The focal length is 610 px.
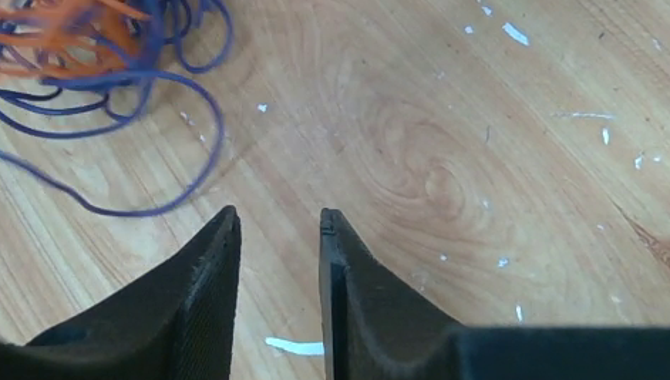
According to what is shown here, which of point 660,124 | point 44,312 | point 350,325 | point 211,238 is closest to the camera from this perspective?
point 350,325

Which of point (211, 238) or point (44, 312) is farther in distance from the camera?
point (44, 312)

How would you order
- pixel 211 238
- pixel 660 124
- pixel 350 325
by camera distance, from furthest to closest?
1. pixel 660 124
2. pixel 211 238
3. pixel 350 325

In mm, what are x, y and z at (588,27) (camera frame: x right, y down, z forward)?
(72, -47, 175)

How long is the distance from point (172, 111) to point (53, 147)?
1.75 inches

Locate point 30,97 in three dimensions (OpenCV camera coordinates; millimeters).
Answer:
(-103, -31, 200)

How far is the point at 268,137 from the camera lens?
0.620 feet

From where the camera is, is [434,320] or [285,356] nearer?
[434,320]

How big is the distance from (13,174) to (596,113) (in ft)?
0.610

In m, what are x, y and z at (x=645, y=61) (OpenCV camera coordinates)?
(0.087, -0.036, 0.172)

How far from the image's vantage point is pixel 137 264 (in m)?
0.193

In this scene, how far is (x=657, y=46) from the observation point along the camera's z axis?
0.565 ft

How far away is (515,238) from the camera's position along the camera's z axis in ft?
0.576

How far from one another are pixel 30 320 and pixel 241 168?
8.7 centimetres

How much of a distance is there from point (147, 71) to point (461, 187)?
0.342ft

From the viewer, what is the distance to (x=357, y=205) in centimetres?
18.3

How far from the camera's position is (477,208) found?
178 mm

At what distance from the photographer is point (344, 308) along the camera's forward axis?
9.1 cm

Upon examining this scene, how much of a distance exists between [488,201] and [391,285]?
0.287 feet

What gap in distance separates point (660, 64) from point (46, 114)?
0.191 meters

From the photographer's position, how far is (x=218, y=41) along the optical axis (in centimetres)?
19.3

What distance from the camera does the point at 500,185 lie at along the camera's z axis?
0.177 meters

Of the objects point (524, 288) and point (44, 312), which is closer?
point (524, 288)
